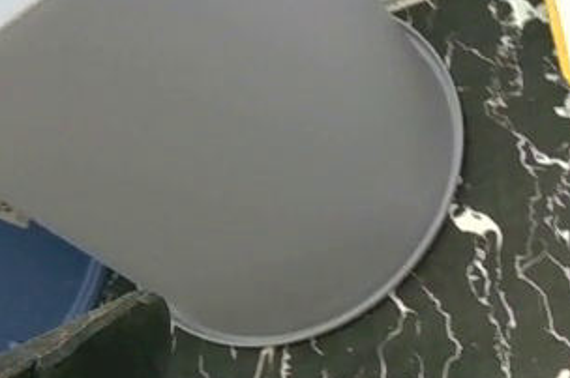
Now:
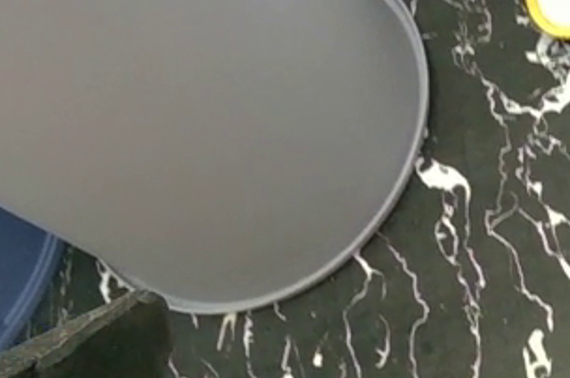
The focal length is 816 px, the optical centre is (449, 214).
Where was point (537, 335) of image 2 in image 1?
[564, 374]
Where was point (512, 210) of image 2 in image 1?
[542, 255]
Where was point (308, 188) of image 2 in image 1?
[353, 230]
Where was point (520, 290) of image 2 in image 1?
[549, 332]
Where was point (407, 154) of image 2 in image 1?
[442, 200]
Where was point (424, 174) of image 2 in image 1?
[458, 219]
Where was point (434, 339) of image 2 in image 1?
[466, 376]
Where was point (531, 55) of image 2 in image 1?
[560, 110]
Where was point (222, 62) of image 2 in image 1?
[290, 114]
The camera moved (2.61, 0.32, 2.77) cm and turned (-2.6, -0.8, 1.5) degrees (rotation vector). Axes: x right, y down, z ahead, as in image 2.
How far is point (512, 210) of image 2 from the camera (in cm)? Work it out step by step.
In image 1: (542, 255)
Lens distortion: small
With the camera's turn undone = (542, 255) rotated by (2.6, 0.8, -1.5) degrees = (554, 215)
Parallax in x = 554 - 512 = 42 px
Pixels from centre = 554 - 449 = 105 px
Depth = (focal length * move right - pixels from centre * move ahead) / parallax = (816 * 2.61 - 105 * 2.77) / 42 = (2129.76 - 290.85) / 42 = 1838.91 / 42 = 43.8 cm
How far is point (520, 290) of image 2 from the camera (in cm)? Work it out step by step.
In image 1: (549, 332)
Lens distortion: small
With the camera's turn undone = (549, 332) rotated by (2.6, 0.8, -1.5) degrees = (563, 292)
Parallax in x = 563 - 520 = 43 px
Pixels from centre = 563 - 449 = 114 px
Depth = (focal length * move right - pixels from centre * move ahead) / parallax = (816 * 2.61 - 114 * 2.77) / 43 = (2129.76 - 315.78) / 43 = 1813.98 / 43 = 42.2 cm
